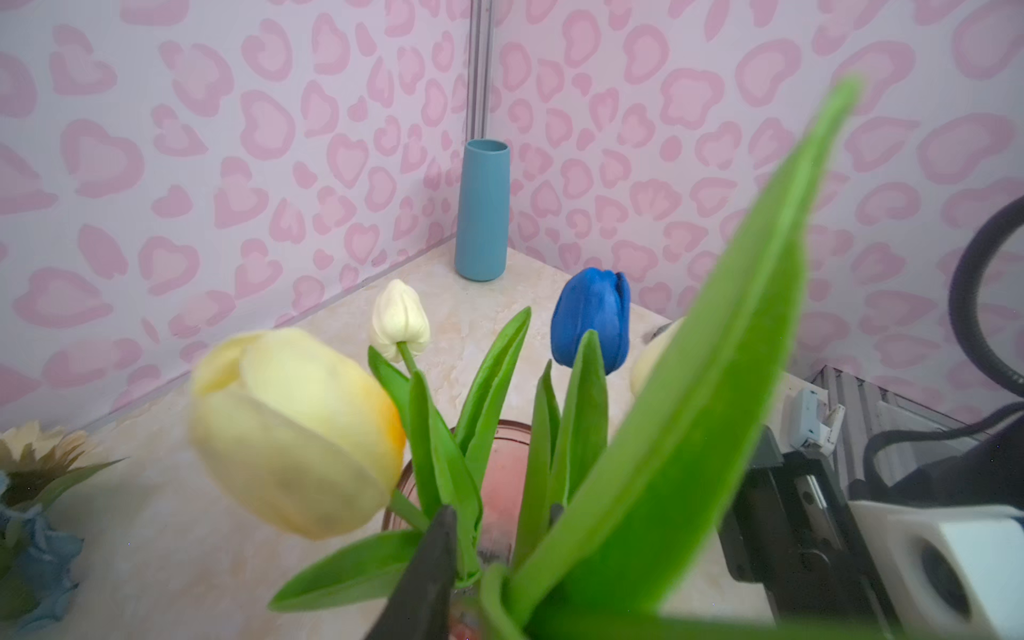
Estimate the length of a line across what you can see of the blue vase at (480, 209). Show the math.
True span ≈ 8.4 cm
Opposite edges: (459, 208), (508, 211)
Span in the image = √((508 - 459)² + (211 - 208)²) = 49 px
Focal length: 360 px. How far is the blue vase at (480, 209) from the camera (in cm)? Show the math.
Distance = focal length · true span / span in the image = 360 · 8.4 / 49 = 61.7 cm
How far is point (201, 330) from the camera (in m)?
0.47
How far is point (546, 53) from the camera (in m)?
0.63
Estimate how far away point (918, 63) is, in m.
0.41
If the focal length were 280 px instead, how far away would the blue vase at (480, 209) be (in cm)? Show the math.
Distance = focal length · true span / span in the image = 280 · 8.4 / 49 = 48.0 cm
